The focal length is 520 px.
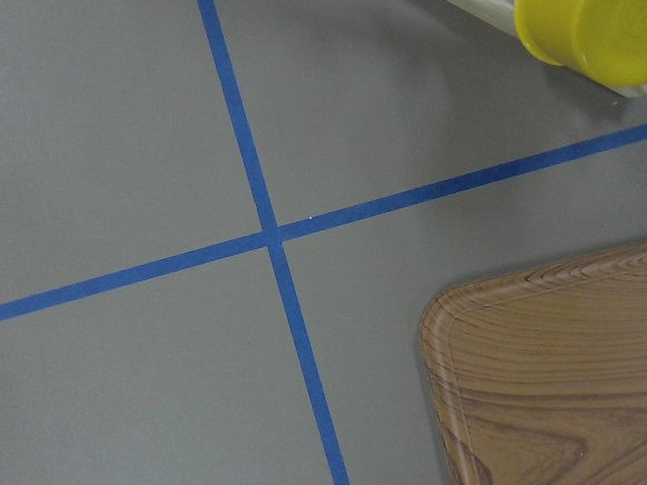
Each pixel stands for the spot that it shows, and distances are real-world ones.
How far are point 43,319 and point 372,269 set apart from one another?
0.21 m

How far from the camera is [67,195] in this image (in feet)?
1.06

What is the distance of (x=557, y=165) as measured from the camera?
0.34m

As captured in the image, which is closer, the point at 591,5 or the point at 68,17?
the point at 591,5

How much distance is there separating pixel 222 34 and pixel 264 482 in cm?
28.8

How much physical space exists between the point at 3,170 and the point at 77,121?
0.06 metres

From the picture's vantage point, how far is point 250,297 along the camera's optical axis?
332 mm

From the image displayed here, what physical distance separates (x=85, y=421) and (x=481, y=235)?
0.28 m

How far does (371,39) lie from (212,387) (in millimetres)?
244

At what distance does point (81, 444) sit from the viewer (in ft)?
1.08

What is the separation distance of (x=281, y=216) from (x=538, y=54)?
18.0cm

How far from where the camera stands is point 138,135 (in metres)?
0.33

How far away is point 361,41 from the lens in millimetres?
329

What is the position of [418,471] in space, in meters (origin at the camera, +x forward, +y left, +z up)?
(0.340, -0.062, -0.149)

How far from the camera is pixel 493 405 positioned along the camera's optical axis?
326 mm

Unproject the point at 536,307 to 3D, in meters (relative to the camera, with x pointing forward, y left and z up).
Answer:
(0.325, -0.133, -0.041)

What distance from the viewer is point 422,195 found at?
0.33 m

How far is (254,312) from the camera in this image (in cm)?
33.2

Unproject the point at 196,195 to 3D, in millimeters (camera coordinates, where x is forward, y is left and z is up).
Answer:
(328, 81, 30)

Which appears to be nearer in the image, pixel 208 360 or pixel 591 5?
pixel 591 5
